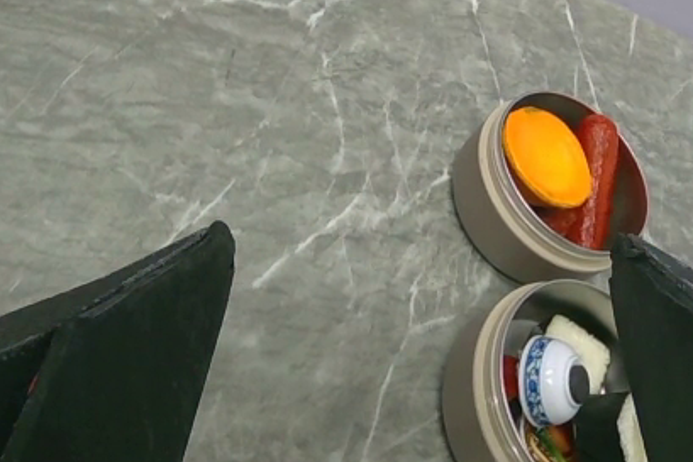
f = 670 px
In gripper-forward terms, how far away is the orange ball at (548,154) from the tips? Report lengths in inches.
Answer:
About 6.4 in
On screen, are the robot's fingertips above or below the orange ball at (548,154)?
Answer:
Below
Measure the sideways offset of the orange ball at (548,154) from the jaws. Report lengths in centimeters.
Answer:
Right by 6.2 cm
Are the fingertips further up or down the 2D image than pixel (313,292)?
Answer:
Up
